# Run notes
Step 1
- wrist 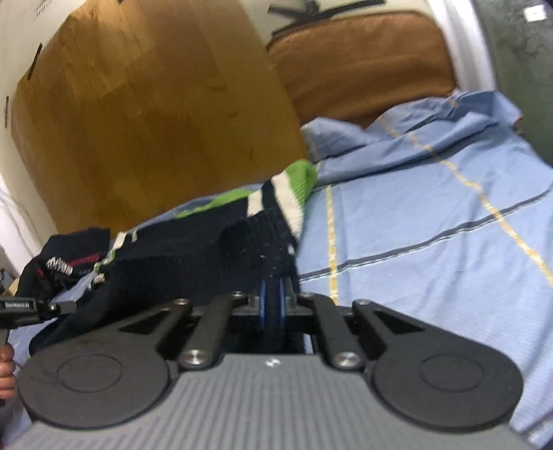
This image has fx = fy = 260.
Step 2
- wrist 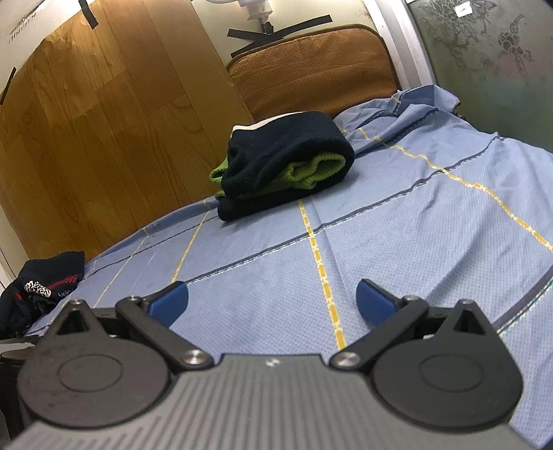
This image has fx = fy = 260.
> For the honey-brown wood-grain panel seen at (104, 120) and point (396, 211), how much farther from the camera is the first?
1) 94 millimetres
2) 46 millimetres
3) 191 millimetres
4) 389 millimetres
3)
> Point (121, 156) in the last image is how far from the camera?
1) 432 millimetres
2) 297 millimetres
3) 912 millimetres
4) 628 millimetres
1)
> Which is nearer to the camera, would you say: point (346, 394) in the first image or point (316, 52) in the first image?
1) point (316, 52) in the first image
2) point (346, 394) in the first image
2)
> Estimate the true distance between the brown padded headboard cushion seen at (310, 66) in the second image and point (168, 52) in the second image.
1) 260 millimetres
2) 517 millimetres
1)
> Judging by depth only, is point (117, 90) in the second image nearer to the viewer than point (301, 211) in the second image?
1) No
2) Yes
1)
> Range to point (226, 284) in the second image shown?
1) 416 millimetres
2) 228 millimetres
2)
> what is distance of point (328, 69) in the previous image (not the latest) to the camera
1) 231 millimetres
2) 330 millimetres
2)
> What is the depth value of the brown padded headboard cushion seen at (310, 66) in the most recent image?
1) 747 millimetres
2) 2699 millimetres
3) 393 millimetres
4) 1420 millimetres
3)
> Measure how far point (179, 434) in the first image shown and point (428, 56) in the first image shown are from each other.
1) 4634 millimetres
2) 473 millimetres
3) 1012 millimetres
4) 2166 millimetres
2)
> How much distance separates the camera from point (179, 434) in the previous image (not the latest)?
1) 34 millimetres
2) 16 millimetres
1)
